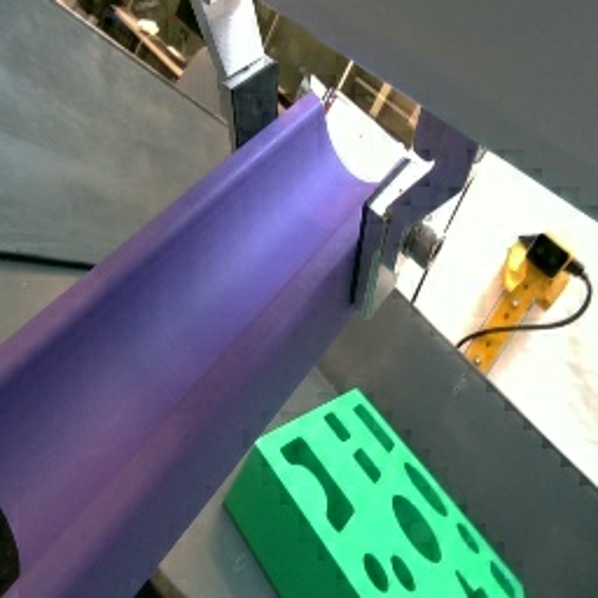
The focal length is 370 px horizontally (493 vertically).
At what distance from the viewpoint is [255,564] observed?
0.26m

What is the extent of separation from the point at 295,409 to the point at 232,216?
0.925ft

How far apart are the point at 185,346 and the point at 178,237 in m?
0.04

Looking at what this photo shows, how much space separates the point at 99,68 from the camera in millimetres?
406

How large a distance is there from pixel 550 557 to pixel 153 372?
0.50 metres

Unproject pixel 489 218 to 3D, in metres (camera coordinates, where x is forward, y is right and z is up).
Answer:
(0.582, 0.317, 0.097)

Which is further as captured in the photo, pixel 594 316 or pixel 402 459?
pixel 594 316

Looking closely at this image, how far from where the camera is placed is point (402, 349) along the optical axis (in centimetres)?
53.5

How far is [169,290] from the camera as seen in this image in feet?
0.59

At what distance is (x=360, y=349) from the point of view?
1.828ft

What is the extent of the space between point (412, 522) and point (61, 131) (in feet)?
1.47

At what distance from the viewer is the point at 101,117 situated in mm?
400

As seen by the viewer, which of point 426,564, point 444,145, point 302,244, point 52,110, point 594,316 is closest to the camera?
point 444,145

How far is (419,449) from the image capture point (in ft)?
1.66

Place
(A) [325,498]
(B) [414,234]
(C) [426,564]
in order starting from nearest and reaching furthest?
(B) [414,234] < (A) [325,498] < (C) [426,564]

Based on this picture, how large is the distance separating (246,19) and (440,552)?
0.35 m

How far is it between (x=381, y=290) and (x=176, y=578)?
178 millimetres

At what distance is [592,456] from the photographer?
506mm

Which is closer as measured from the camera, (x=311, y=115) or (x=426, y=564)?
(x=311, y=115)

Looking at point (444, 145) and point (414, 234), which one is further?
point (414, 234)

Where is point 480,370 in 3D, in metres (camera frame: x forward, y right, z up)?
(0.496, 0.257, -0.073)

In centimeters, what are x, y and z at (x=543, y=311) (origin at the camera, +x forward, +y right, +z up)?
(52.7, 36.7, -1.4)

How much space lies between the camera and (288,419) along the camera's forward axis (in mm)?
419
